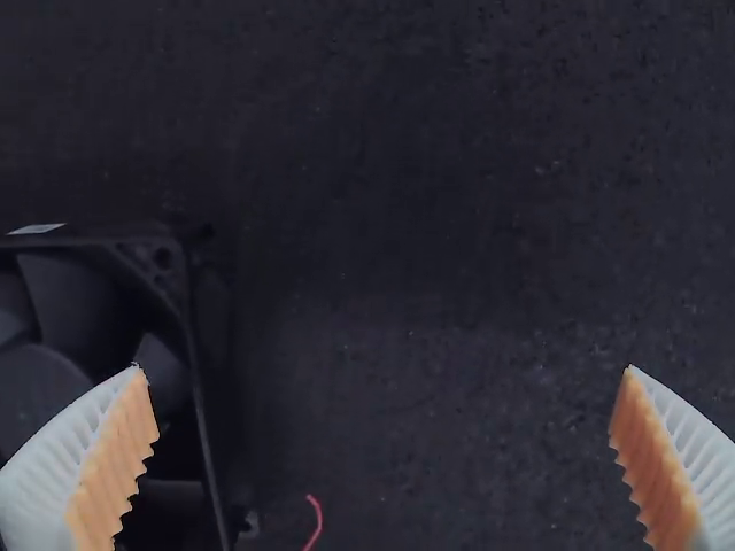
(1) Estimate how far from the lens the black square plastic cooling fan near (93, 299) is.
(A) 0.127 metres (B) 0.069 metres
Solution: (A) 0.127 metres
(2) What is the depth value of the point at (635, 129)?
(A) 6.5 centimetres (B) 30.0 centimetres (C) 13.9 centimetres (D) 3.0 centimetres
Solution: (C) 13.9 centimetres
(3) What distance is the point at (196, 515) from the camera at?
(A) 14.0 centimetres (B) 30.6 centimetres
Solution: (A) 14.0 centimetres
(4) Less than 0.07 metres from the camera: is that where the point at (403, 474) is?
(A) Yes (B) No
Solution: (B) No
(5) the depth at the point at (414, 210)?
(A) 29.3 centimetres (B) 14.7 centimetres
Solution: (B) 14.7 centimetres
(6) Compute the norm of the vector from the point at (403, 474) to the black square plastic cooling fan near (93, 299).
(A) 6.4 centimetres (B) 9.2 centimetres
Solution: (B) 9.2 centimetres
